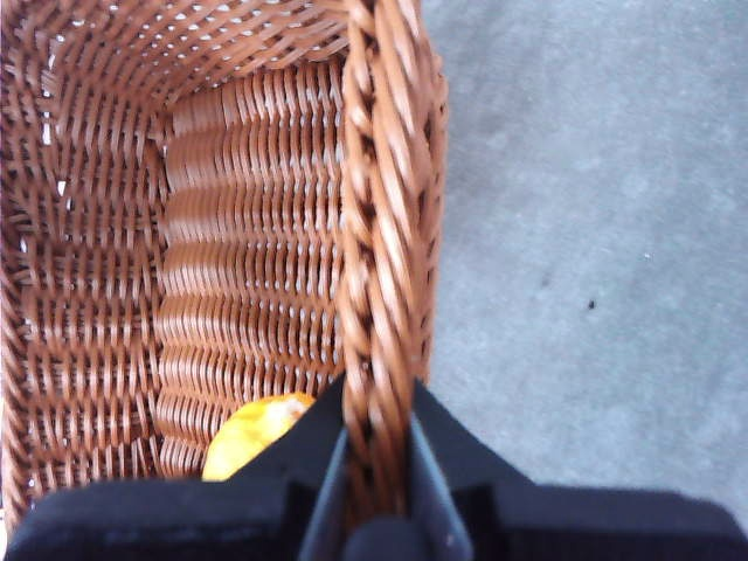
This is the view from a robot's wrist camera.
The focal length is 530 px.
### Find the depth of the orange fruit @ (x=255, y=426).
Judging by eye, the orange fruit @ (x=255, y=426) is 6.9 inches from the camera.

